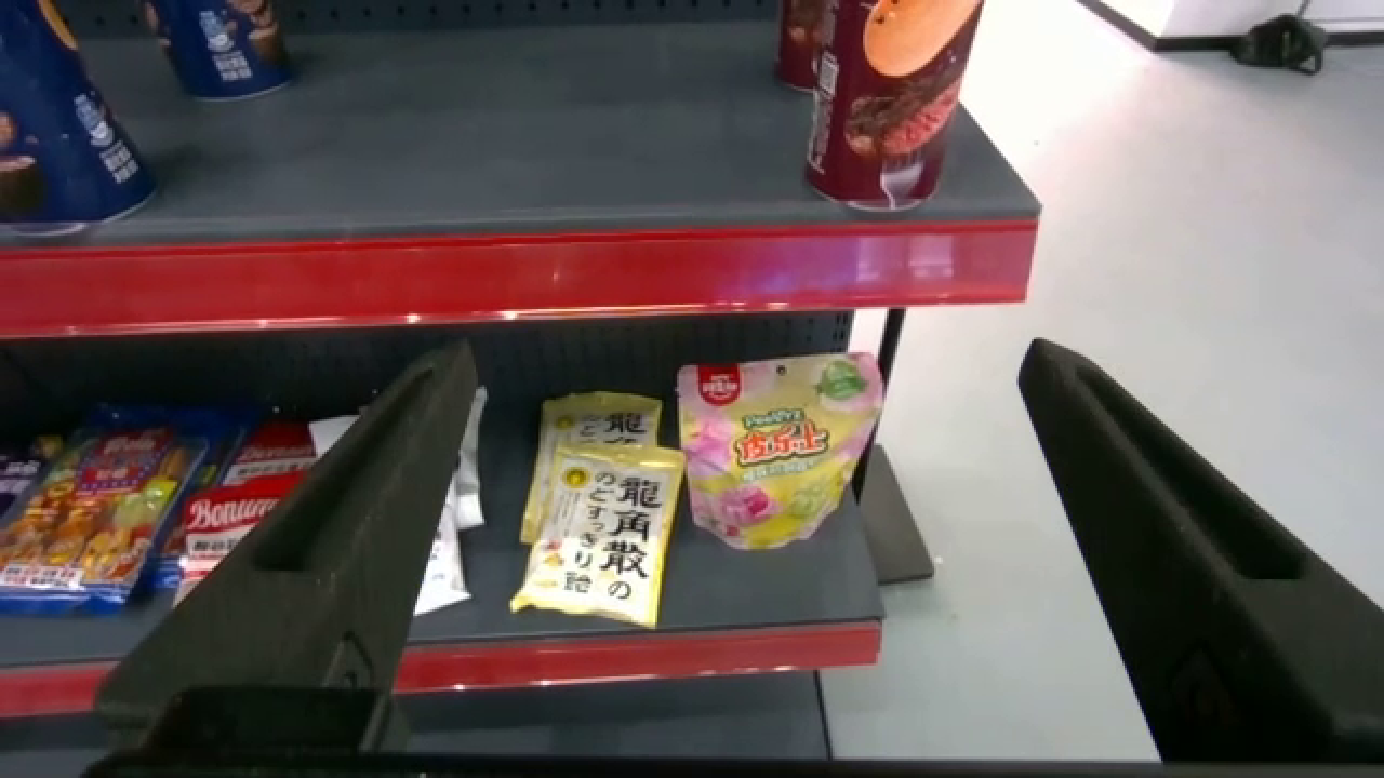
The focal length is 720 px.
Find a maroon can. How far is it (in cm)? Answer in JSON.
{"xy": [896, 42], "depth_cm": 28.1}
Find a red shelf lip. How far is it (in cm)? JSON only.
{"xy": [377, 282], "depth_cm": 32.7}
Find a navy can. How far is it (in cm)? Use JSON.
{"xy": [219, 35], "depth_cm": 42.3}
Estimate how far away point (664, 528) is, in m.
0.684
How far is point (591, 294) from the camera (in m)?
0.334
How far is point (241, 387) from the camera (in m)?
0.794
